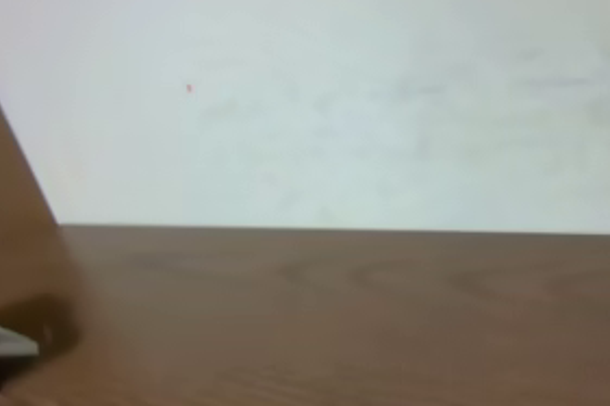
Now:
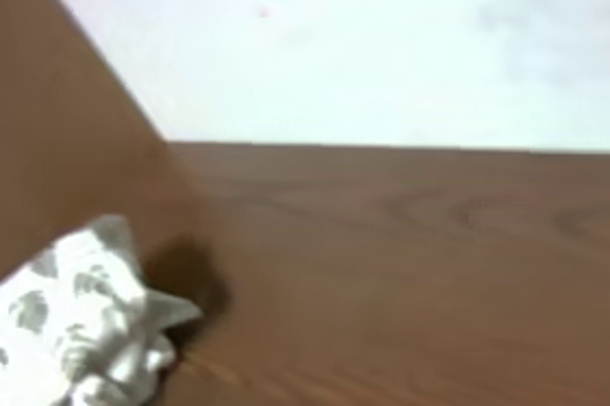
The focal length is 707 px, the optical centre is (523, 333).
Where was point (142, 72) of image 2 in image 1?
[48, 148]
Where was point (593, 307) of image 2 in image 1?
[483, 343]
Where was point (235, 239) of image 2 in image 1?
[103, 295]
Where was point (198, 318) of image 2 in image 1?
[33, 354]
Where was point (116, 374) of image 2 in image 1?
out of view
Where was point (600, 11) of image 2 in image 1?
[512, 84]
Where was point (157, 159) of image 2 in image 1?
[44, 235]
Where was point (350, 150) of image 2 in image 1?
[252, 231]
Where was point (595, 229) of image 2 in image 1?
[494, 285]
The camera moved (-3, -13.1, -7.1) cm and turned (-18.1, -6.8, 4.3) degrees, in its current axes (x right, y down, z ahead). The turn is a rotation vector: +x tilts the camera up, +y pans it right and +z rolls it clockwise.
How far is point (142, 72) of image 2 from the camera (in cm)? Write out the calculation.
In image 1: (48, 148)
Lens distortion: small
Corrected for the turn = (48, 148) rotated by (18.1, 6.8, -4.3) degrees = (88, -58)
Disparity in y = -58 - 72 = -130 px
Pixels from centre = -58 - 333 = -391 px
Depth = (focal length × move down - pixels from centre × move ahead) / disparity = (707 × (-13.1) - (-391) × (-7.1)) / (-130) = (-9261.7 - 2776.1) / (-130) = -12037.8 / (-130) = 92.6 cm
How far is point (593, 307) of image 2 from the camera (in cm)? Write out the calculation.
In image 1: (483, 343)
Lens distortion: small
Corrected for the turn = (483, 343) rotated by (18.1, 6.8, -4.3) degrees = (560, 113)
Disparity in y = 113 - 307 = -194 px
Pixels from centre = 113 - 333 = -220 px
Depth = (focal length × move down - pixels from centre × move ahead) / disparity = (707 × (-13.1) - (-220) × (-7.1)) / (-194) = (-9261.7 - 1562) / (-194) = -10823.7 / (-194) = 55.8 cm
